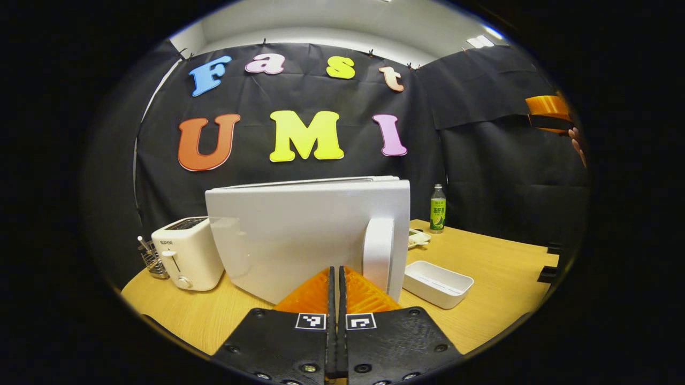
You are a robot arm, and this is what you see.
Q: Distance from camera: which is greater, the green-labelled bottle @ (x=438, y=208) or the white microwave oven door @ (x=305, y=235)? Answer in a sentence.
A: Of the green-labelled bottle @ (x=438, y=208) and the white microwave oven door @ (x=305, y=235), the more distant from the viewpoint is the green-labelled bottle.
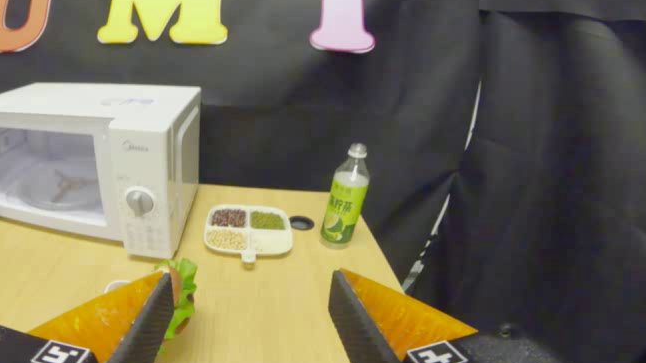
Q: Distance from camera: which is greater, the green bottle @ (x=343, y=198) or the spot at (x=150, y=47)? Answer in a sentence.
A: Of the green bottle @ (x=343, y=198) and the spot at (x=150, y=47), the more distant from the viewpoint is the spot at (x=150, y=47).
